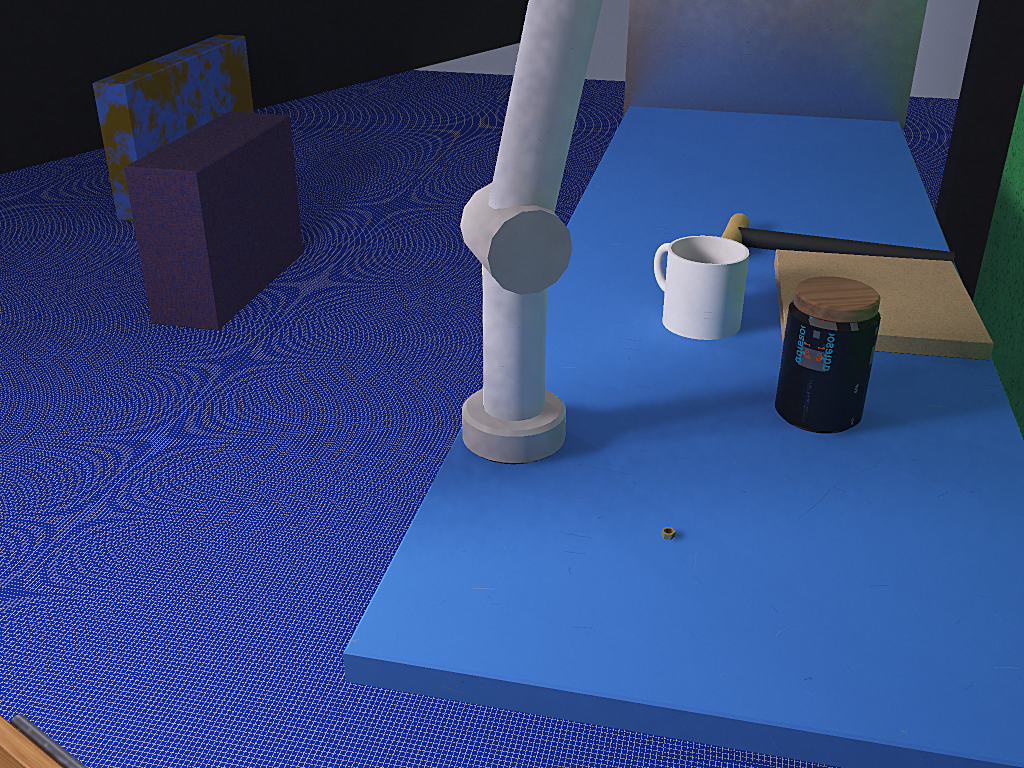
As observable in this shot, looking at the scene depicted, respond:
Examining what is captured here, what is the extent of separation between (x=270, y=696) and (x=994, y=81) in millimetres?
2092

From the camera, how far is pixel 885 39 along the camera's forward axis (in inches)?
75.13

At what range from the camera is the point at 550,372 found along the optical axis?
107.3cm

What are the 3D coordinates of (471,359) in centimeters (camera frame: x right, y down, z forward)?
(-10.5, -6.4, 270.6)

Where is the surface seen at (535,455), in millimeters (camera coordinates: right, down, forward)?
(21, 63, 917)

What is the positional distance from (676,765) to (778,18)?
1325 millimetres

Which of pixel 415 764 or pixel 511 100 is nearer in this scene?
pixel 511 100

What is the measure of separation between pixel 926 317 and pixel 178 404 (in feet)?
6.049

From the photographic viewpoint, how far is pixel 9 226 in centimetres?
356.6

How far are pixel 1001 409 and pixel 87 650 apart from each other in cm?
146.8

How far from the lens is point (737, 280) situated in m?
1.119

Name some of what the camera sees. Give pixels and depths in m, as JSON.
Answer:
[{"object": "box", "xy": [908, 301], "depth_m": 1.184}, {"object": "jar", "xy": [827, 354], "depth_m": 0.925}]

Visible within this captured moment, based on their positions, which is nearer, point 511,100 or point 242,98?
point 511,100

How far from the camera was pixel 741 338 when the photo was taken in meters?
1.146

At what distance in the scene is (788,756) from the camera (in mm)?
669

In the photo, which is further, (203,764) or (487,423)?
(203,764)

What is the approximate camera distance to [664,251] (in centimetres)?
119.2

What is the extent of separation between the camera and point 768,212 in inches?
59.55
